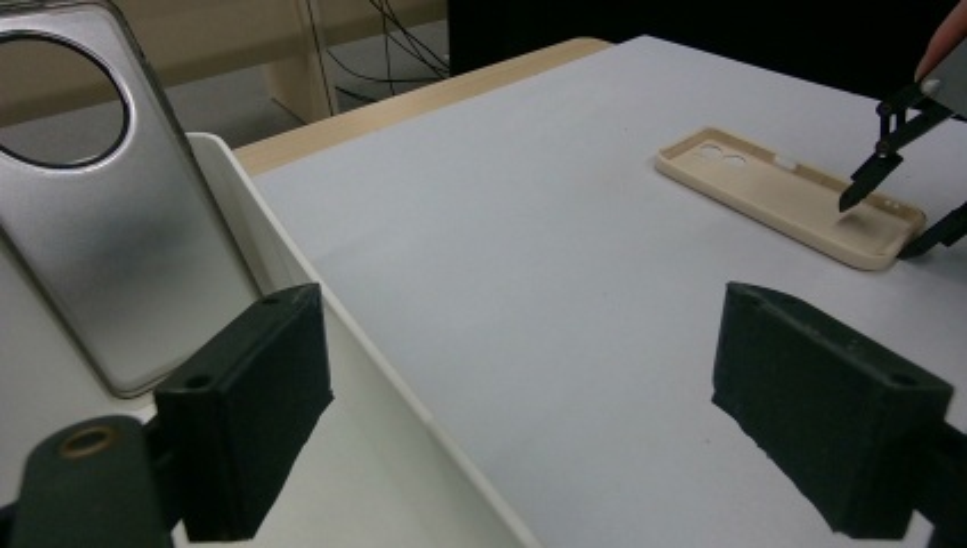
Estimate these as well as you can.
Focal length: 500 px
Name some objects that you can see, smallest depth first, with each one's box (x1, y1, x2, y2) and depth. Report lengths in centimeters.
1. white plastic box: [0, 132, 541, 548], 21.0 cm
2. clear phone case: [0, 0, 260, 397], 22.6 cm
3. beige phone case: [655, 128, 926, 269], 36.0 cm

